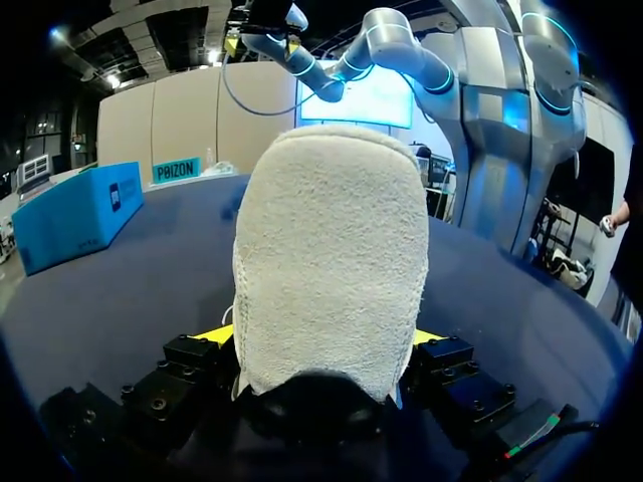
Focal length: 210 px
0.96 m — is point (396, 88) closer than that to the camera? No.
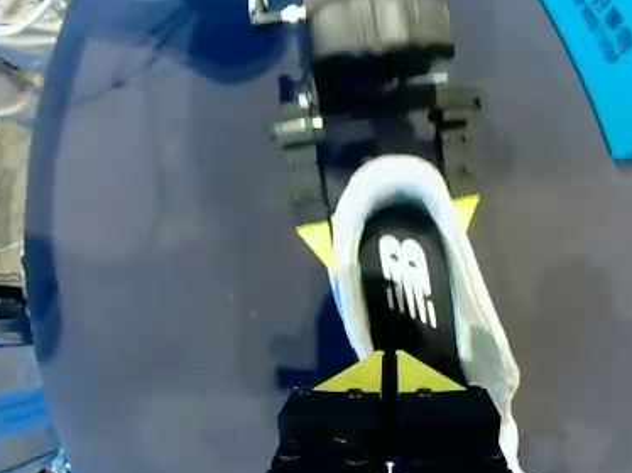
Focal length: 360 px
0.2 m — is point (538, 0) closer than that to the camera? No.
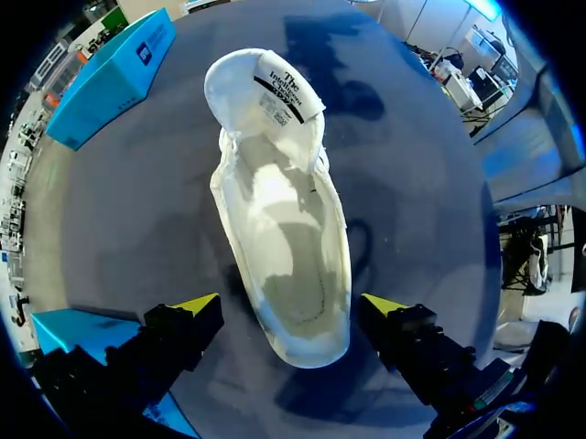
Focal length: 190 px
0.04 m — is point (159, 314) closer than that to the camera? No.
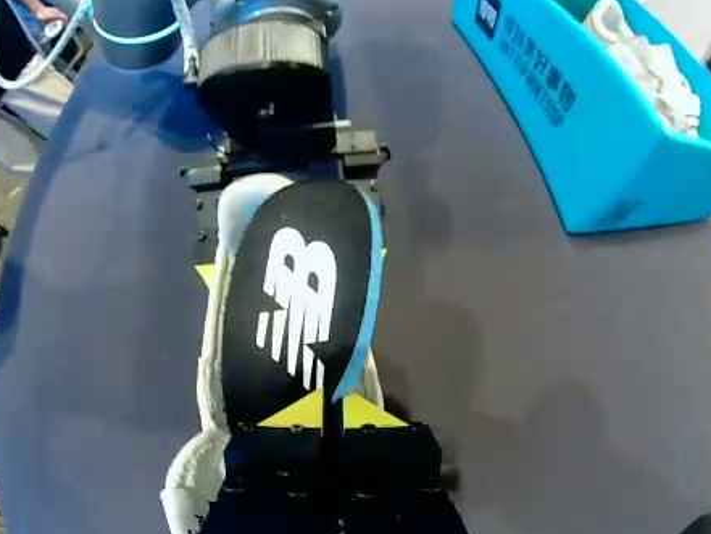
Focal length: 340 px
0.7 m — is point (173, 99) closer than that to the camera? Yes.
